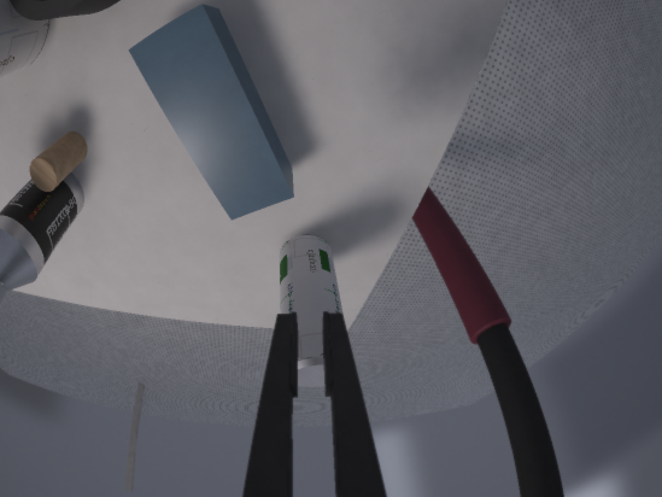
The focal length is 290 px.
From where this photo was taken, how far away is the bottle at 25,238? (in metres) 0.126 metres.
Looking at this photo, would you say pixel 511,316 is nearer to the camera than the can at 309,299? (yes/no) No.
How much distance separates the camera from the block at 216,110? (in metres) 0.147 metres.
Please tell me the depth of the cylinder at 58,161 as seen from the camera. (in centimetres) 13.9 centimetres.
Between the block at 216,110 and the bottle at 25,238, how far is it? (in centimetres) 17.5 centimetres.
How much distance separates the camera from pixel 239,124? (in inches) 6.1 inches.
